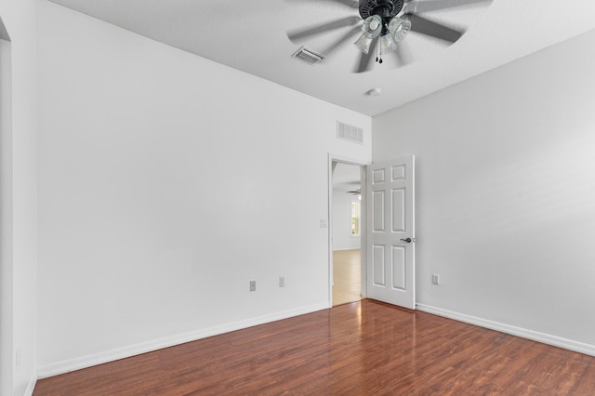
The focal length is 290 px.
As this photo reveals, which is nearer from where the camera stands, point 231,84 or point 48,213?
point 48,213

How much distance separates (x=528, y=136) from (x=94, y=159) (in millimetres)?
4369

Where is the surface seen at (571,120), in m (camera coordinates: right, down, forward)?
(2.74, -0.78, 2.88)

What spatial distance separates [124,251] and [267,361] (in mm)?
1631

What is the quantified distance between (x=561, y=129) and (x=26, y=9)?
473 centimetres

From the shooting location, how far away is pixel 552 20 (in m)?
2.58

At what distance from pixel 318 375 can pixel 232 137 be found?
100 inches

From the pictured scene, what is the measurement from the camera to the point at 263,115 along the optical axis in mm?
3625

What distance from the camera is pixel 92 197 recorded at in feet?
8.21

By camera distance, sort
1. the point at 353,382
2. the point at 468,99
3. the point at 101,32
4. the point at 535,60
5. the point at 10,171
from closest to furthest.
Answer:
1. the point at 10,171
2. the point at 353,382
3. the point at 101,32
4. the point at 535,60
5. the point at 468,99

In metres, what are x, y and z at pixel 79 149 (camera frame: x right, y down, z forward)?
(-1.86, -0.42, 2.46)

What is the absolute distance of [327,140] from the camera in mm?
4285

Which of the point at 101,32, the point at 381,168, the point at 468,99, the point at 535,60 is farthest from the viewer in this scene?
the point at 381,168

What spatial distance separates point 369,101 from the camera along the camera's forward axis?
4273 mm

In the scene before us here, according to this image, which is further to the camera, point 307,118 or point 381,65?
point 307,118

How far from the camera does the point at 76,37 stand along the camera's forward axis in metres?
2.48

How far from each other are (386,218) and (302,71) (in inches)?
97.1

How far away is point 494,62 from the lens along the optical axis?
10.7 feet

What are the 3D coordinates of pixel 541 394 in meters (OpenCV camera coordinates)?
(1.76, 1.42, 2.07)

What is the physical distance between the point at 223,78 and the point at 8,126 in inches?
83.3

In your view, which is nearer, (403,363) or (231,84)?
(403,363)

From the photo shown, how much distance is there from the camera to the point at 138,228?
2713 millimetres

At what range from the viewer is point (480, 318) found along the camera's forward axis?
136 inches
